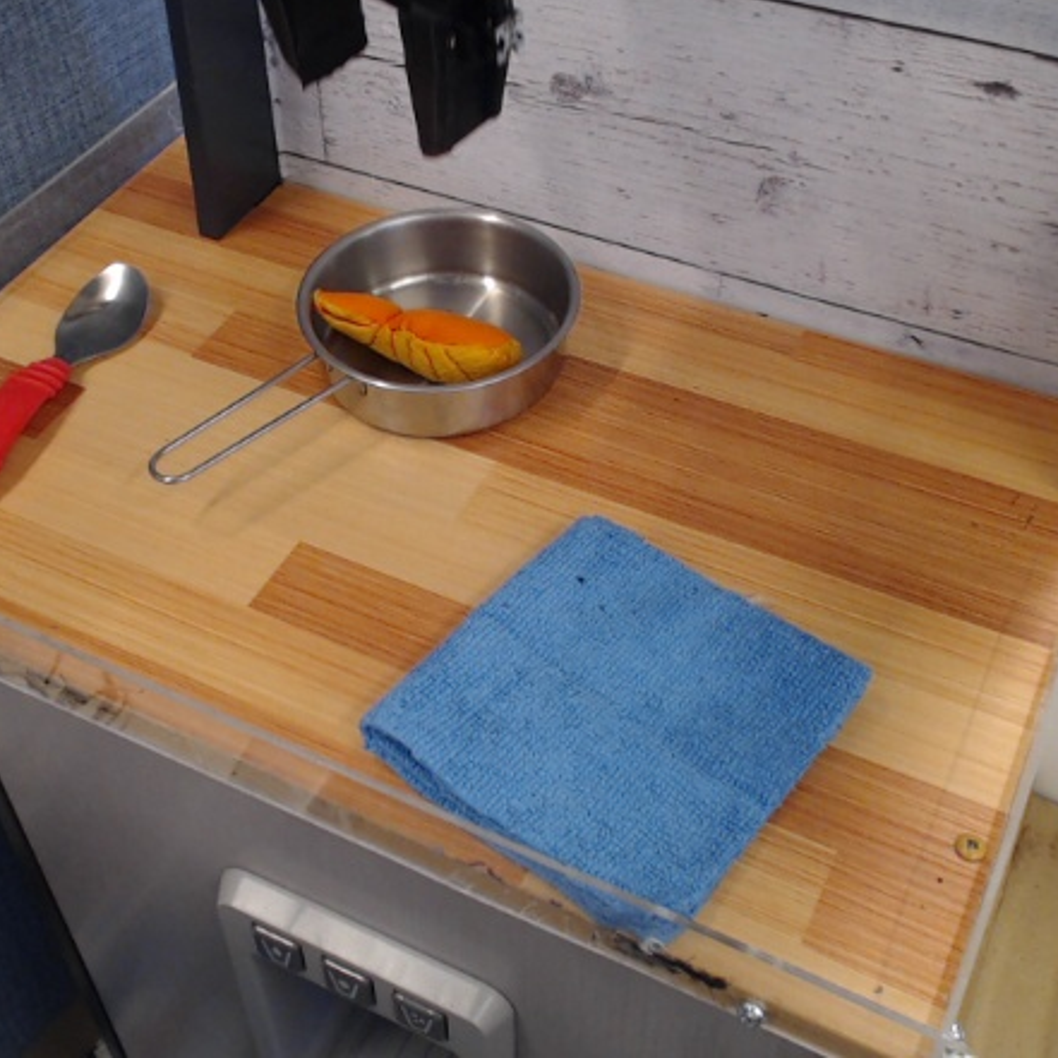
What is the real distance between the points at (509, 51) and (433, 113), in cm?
2.9
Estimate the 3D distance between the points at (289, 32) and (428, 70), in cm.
6.3
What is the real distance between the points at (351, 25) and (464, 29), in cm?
7.5
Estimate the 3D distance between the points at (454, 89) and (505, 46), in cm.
1.9
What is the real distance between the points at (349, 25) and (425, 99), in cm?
6.2
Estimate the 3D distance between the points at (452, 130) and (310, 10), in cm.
6.3
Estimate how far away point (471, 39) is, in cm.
37.4
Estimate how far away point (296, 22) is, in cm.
42.0
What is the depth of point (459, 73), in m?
0.381
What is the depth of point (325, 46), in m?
0.433
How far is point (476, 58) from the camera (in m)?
0.383
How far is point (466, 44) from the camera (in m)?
0.377
